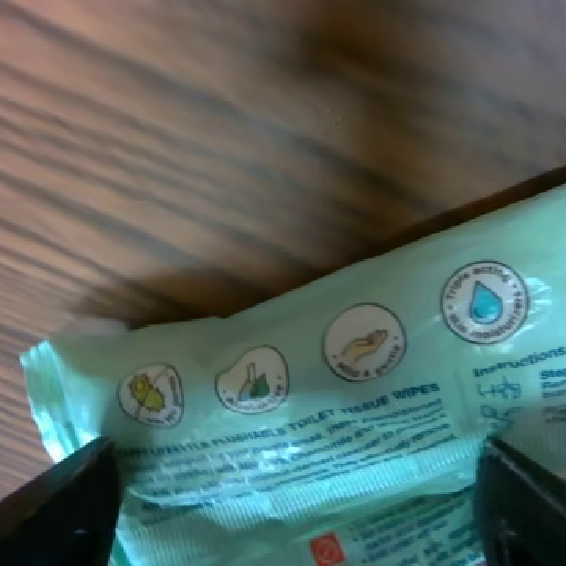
gripper move toward the green packet @ (x=297, y=415) (centimetres): right 0.1 / up 1.1 / forward 0.1
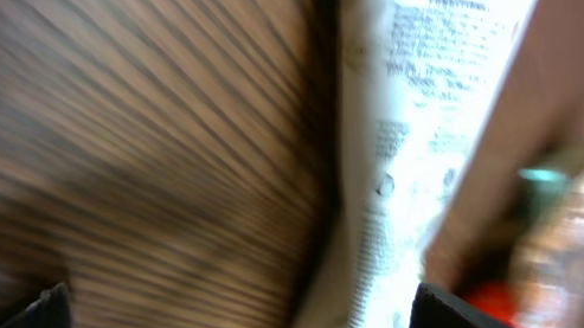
gripper move toward the tube @ (x=436, y=5) (centimetres): right 5.4 / up 6.7 / forward 4.1
